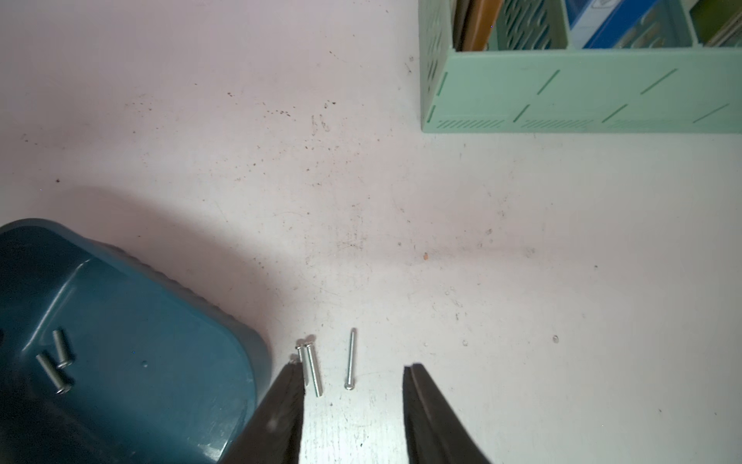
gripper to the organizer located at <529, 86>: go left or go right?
right

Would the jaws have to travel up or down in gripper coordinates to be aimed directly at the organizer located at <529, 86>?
up

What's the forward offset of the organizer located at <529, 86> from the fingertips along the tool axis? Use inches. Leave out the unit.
6.7

